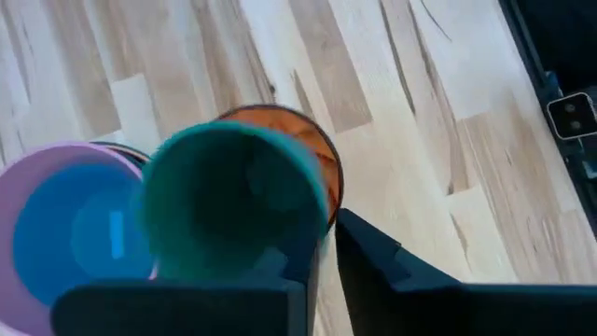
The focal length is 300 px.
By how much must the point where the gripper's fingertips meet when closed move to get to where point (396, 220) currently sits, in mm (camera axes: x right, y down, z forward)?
(91, 33, 211)

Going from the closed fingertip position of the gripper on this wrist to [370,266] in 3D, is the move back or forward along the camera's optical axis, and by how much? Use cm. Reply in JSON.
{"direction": "back", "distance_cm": 4.2}

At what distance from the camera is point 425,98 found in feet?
1.08

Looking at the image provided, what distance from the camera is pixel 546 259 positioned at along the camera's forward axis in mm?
318

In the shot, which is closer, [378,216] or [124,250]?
[124,250]

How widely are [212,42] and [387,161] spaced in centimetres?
23.4

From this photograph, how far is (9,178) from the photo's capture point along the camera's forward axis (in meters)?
0.23

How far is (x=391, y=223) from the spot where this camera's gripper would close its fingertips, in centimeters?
23.0

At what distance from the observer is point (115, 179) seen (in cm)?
27.1

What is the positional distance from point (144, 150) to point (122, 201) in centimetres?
6.4

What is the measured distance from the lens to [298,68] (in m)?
0.33

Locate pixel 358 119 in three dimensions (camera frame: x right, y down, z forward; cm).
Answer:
(6.2, -5.6, 32.9)

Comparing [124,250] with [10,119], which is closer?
[124,250]

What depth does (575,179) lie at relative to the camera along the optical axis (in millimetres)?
324

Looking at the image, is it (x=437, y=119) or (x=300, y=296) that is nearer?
(x=300, y=296)

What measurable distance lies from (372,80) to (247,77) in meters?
0.14

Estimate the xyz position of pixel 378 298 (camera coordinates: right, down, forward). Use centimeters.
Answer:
(1.6, 2.7, 6.4)

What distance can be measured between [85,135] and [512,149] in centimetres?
46.5

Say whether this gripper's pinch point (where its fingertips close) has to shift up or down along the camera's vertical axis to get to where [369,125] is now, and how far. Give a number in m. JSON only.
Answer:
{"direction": "up", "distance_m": 0.069}

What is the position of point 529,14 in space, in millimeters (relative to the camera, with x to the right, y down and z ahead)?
(258, -178, 338)

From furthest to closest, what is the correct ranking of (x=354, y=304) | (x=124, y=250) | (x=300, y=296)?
1. (x=124, y=250)
2. (x=354, y=304)
3. (x=300, y=296)

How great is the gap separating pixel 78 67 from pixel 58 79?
0.084 ft

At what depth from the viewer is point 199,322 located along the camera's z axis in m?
0.04

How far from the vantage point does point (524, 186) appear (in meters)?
0.32

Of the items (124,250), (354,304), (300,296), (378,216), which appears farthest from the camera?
(378,216)

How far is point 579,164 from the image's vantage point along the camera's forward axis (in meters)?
0.32

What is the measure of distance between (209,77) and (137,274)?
0.21 metres
